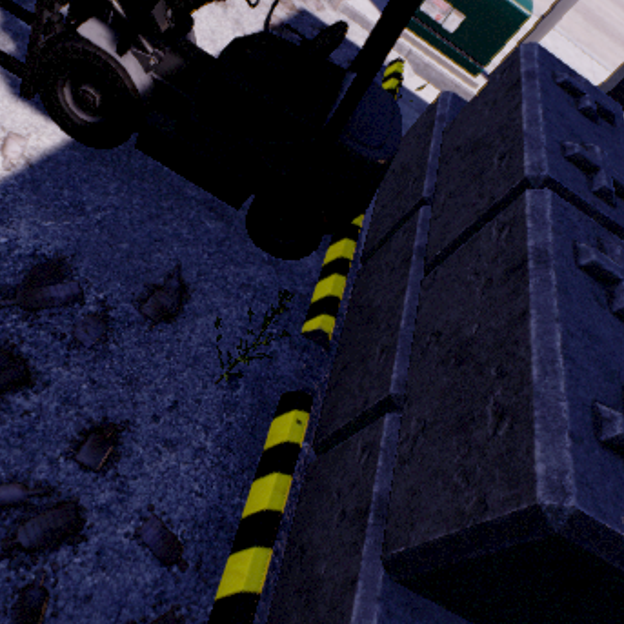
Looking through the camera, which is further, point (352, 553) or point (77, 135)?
point (77, 135)

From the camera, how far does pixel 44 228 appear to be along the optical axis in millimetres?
3667

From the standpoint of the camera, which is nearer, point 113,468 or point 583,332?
point 583,332

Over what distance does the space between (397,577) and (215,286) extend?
2.38 metres

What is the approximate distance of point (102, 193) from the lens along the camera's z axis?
4087 mm

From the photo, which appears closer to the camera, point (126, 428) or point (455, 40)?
point (126, 428)

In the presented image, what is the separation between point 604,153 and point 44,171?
144 inches

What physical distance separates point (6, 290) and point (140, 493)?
145 centimetres

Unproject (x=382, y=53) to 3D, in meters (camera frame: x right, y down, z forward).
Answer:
(0.39, -1.50, 3.50)

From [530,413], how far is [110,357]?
235 cm

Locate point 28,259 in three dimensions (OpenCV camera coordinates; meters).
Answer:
(-1.79, -0.33, 3.48)

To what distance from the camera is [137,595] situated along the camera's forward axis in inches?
111

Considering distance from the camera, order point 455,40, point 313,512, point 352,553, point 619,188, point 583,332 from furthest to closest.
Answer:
point 455,40 → point 619,188 → point 313,512 → point 352,553 → point 583,332

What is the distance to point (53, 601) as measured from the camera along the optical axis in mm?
2597

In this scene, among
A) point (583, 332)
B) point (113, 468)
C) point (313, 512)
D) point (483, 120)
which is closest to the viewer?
point (583, 332)

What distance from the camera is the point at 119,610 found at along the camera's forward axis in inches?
108

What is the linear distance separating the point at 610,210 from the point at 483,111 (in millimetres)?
1465

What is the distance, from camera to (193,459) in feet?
11.1

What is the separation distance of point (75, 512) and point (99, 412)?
0.58m

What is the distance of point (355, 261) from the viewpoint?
521 centimetres

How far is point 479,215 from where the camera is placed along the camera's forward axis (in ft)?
11.9

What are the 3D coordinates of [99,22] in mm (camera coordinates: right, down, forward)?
(-1458, -1951, 3847)

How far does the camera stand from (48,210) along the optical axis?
3759 millimetres
